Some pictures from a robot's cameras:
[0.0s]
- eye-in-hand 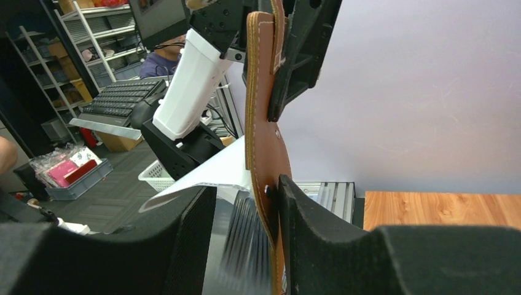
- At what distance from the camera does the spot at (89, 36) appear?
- 3694 mm
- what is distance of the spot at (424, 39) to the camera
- 515 mm
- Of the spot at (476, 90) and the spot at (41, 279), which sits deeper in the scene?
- the spot at (476, 90)
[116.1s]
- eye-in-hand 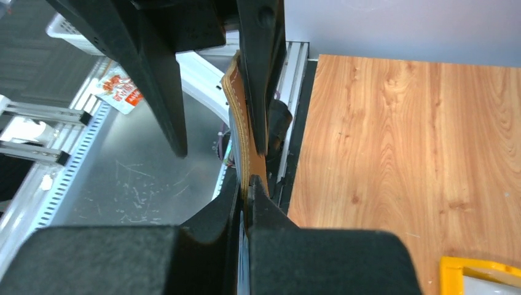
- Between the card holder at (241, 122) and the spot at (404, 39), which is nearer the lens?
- the card holder at (241, 122)
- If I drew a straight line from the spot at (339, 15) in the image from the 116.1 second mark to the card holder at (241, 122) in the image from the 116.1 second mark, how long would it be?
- 556 mm
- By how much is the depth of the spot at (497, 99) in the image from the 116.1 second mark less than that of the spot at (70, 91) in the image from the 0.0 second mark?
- 3669 mm
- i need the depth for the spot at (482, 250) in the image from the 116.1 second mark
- 412 mm
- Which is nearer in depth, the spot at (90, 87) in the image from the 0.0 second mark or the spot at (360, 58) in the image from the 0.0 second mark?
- the spot at (360, 58) in the image from the 0.0 second mark
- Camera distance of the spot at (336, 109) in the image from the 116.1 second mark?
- 567 mm
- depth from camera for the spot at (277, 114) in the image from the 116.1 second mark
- 421 mm
